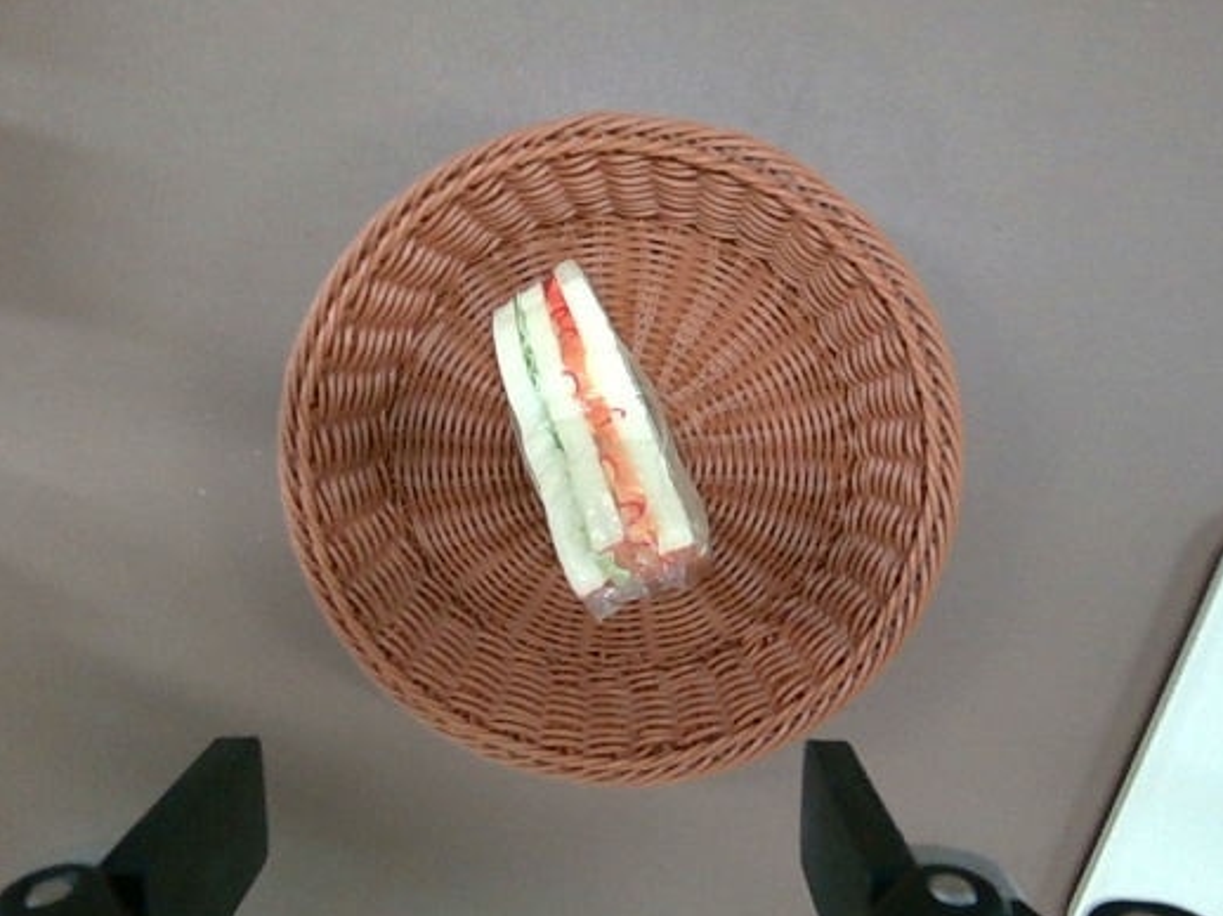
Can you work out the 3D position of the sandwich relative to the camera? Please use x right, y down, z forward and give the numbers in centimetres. [-0.4, -0.6, 33.7]
